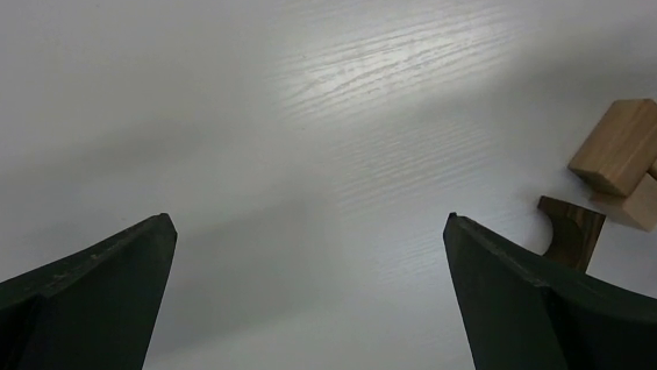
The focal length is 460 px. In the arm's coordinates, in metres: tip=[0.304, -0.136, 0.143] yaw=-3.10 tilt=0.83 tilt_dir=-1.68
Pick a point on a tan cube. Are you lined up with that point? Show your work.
Tan cube: at (640, 210)
Spot straight below the gripper: (280, 186)
Offset right in the image: about 0.233 m
Offset up in the image: about -0.019 m
Image right, in the arm's axes = (cos(yaw), sin(yaw)) = (cos(-3.10), sin(-3.10)) = (-0.999, -0.042)
Image up, in the arm's axes = (-sin(yaw), cos(yaw)) = (0.042, -0.999)
Move = offset right * image right + offset up * image up = 0.233 * (-0.999, -0.042) + (-0.019) * (0.042, -0.999) = (-0.234, 0.009) m
Target = tip + move = (0.304, -0.136) + (-0.234, 0.009) = (0.070, -0.127) m
Distance to move = sqrt((-0.234)^2 + 0.009^2) = 0.234 m
Lined up (within 0.02 m)? 0.234 >= 0.02, so no
